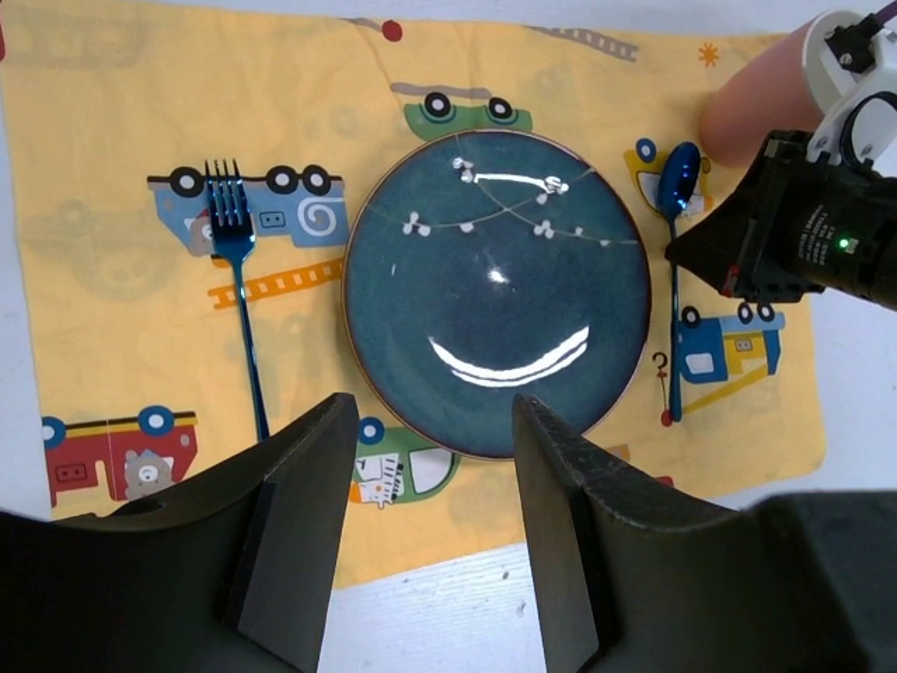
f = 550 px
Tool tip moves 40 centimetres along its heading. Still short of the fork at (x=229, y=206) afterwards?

No

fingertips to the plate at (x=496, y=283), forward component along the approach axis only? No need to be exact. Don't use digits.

Nineteen centimetres

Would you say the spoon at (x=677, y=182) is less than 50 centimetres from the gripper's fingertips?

Yes

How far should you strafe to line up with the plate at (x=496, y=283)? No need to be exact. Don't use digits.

Four centimetres to the right

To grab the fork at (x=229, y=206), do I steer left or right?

Left

